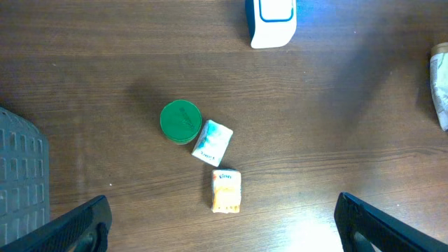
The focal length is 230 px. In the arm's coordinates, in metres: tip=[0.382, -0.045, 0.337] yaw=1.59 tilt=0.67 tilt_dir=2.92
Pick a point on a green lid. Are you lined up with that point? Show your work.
Green lid: at (180, 118)
Where the gripper would land if lowered vertically: (189, 178)
Gap right in the picture ≈ -0.020 m
Gap up in the picture ≈ 0.095 m
Picture right, in the arm's axes = (cos(yaw), sin(yaw)) = (cos(1.59), sin(1.59)) = (-0.019, 1.000)
Picture up, in the arm's axes = (-sin(yaw), cos(yaw)) = (-1.000, -0.019)
Move = gap right * picture right + gap up * picture up = -0.020 * (-0.019, 1.000) + 0.095 * (-1.000, -0.019) = (-0.095, -0.022) m
Target = tip + move = (0.382, -0.045) + (-0.095, -0.022) = (0.287, -0.067) m
Distance to move = sqrt((-0.095)^2 + (-0.022)^2) = 0.098 m
Lined up (within 0.02 m)? 0.098 >= 0.02, so no
